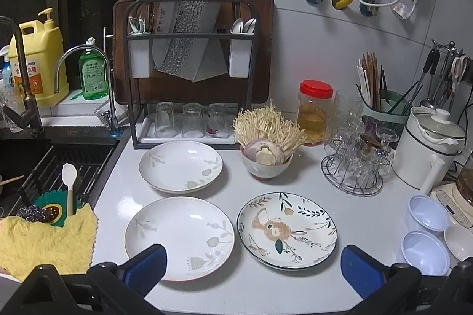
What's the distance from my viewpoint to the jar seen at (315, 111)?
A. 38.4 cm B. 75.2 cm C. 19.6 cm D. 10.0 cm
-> B.
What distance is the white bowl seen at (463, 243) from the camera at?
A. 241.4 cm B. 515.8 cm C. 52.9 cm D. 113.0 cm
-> C.
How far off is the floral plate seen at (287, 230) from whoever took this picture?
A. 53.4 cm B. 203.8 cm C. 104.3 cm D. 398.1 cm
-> A.
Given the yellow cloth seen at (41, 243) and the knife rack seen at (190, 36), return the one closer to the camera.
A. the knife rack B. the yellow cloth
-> B.
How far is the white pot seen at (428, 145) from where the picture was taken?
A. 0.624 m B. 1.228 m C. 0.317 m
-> A.
